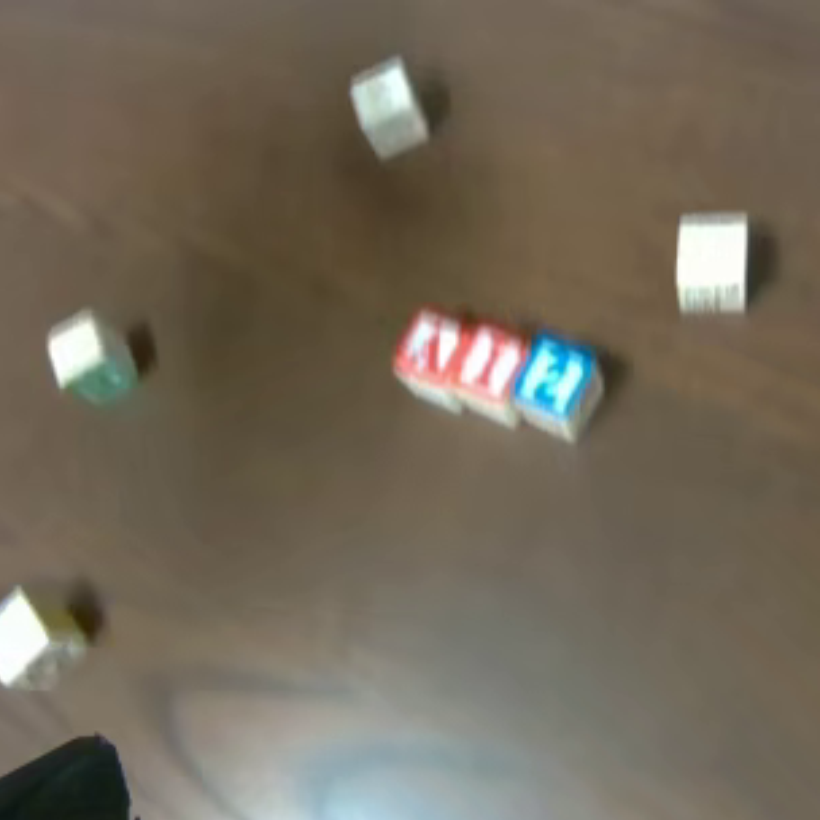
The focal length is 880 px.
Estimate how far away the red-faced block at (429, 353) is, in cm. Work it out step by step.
True span ~ 4.2 cm
Edges: (426, 398), (433, 309)
Span in the image = sqrt((433 - 426)**2 + (398 - 309)**2) = 89 px
Distance from the camera = focal length * true span / span in the image = 880 * 4.2 / 89 = 41.5 cm
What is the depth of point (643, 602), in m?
0.381
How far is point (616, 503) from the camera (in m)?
0.398
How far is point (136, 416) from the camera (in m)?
0.474
